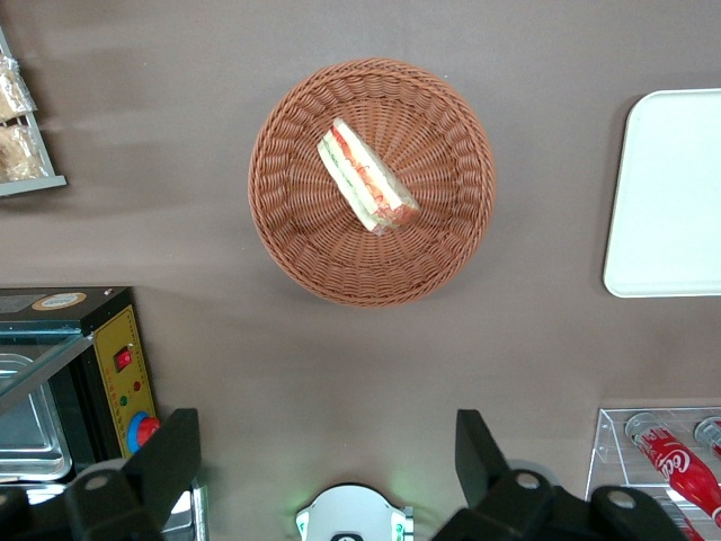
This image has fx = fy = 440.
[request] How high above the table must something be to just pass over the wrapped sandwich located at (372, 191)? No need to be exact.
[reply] 13 cm.
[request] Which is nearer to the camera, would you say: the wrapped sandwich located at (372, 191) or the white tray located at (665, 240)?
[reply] The wrapped sandwich.
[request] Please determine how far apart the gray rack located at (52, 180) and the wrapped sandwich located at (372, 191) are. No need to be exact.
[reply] 42 cm.
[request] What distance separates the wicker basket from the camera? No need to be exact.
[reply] 54 cm.
